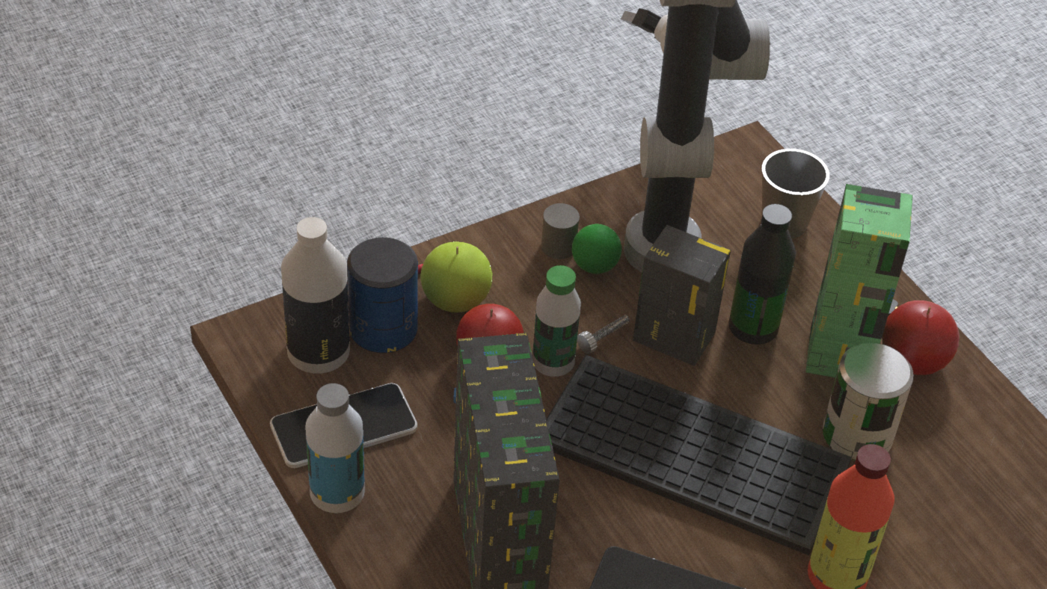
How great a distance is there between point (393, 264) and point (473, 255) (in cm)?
10.8

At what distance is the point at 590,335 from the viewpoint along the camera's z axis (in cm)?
190.2

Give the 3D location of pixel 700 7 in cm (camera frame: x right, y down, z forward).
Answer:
(17.7, -28.7, 176.5)

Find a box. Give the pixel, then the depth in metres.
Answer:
(859, 274), 1.792 metres

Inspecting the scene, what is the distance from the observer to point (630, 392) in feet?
6.111

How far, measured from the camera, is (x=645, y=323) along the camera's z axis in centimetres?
190.3

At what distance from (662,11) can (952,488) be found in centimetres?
168.1

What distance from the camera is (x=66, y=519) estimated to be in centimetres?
246.0

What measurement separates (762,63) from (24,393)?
4.213 feet

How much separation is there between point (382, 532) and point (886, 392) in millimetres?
518

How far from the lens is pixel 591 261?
1964 mm

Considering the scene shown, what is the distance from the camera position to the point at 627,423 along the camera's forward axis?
1.829 metres

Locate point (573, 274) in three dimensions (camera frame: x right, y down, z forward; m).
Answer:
(0.052, -0.020, 1.813)

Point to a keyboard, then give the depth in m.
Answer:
[695, 453], 1.806 m

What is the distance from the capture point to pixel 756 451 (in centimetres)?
181.2

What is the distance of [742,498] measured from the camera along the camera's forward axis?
1.769m

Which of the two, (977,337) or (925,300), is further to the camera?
(977,337)

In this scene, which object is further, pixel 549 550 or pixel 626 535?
pixel 626 535

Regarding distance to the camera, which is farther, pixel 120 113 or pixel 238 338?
pixel 120 113
